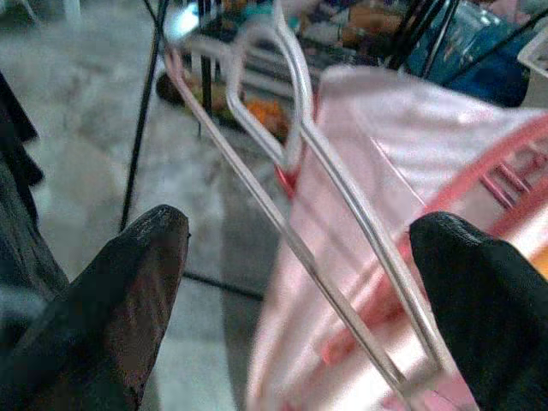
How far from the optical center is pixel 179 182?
1179mm

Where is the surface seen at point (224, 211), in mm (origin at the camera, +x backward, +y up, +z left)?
(-1149, -28, 160)

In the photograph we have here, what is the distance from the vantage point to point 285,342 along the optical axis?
1.252ft

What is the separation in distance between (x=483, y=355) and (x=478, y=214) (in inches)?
6.82

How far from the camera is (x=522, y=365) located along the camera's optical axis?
0.206ft

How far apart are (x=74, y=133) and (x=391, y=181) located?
1272 millimetres

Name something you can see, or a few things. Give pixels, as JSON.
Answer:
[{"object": "bare pale hanger", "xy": [292, 167]}]

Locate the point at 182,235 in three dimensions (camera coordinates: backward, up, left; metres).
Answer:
(-0.098, -0.009, 0.026)

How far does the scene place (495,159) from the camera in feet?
0.70

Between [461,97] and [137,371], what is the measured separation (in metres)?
0.24

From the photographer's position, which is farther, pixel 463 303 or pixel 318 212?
pixel 318 212

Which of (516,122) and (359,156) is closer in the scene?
(516,122)

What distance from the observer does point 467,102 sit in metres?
0.22

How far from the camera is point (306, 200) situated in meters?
0.31

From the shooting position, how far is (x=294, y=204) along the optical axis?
0.32 meters

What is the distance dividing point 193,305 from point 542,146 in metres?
0.83

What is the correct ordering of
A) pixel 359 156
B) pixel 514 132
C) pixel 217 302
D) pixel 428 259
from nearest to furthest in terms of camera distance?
pixel 428 259 < pixel 514 132 < pixel 359 156 < pixel 217 302

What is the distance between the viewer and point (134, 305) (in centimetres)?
6.6
